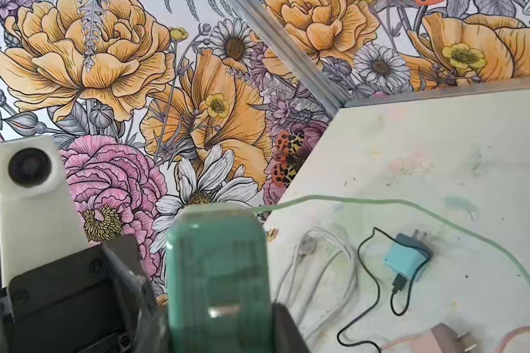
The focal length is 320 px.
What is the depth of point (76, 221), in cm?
21.4
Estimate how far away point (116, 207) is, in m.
0.735
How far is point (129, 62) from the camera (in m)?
0.737
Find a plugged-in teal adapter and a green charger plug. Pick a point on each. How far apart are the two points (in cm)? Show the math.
Plugged-in teal adapter: pixel (407, 254), depth ≈ 41.6 cm
Green charger plug: pixel (217, 237), depth ≈ 8.3 cm
Offset in the image plane ≈ 26.5 cm
Depth offset = 41.6 - 8.3 = 33.3 cm
Total distance = √(offset in the image plane² + depth offset²) = √(26.5² + 33.3²) = 42.6 cm
